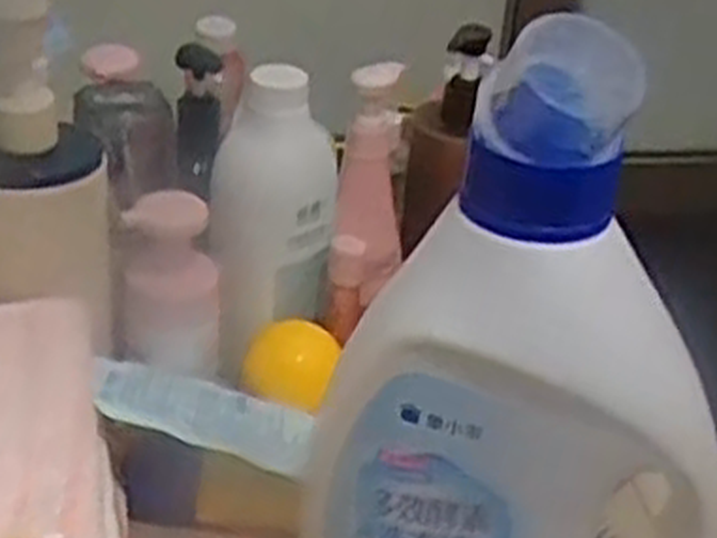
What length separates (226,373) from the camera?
0.73m

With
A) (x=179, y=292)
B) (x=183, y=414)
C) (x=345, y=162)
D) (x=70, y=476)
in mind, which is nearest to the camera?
(x=70, y=476)

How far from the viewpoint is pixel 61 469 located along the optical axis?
1.791ft

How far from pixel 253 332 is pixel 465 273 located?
0.27m

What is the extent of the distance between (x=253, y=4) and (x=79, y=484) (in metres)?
0.61

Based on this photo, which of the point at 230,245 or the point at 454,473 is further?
the point at 230,245

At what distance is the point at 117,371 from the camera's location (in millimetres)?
668

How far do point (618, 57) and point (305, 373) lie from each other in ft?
1.13

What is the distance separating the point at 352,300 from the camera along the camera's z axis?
75.7cm

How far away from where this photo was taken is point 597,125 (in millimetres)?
436

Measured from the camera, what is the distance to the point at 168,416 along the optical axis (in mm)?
624

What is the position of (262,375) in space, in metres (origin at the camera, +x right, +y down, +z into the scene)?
(-0.057, 0.063, 0.687)

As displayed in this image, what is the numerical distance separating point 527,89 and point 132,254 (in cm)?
33.1

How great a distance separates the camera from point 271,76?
71.3 cm

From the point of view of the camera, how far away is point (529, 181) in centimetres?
43.4

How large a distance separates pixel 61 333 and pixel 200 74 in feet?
0.76

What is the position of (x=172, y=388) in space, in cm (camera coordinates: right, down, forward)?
(-10.9, 7.0, 67.2)

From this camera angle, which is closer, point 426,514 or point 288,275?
point 426,514

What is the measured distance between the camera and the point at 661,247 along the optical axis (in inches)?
45.88

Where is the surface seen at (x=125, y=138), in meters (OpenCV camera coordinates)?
(-0.149, -0.083, 0.743)

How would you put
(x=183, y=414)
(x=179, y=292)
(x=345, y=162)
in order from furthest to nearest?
(x=345, y=162) > (x=179, y=292) > (x=183, y=414)

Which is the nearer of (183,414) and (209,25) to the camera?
(183,414)
